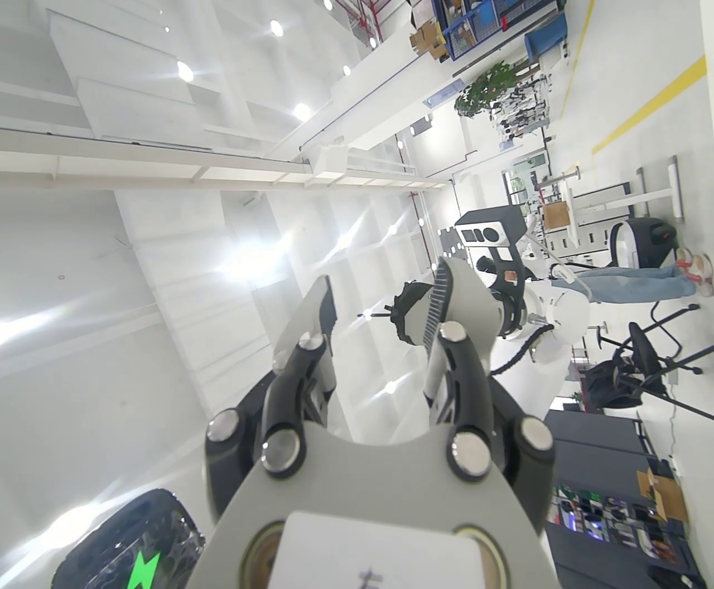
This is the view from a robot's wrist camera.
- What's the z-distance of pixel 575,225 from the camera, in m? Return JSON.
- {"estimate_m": 2.14}
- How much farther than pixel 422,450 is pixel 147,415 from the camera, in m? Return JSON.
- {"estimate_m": 3.49}
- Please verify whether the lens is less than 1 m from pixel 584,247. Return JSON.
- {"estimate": false}
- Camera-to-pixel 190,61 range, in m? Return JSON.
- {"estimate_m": 3.66}
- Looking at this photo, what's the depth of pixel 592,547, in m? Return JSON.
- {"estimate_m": 3.37}
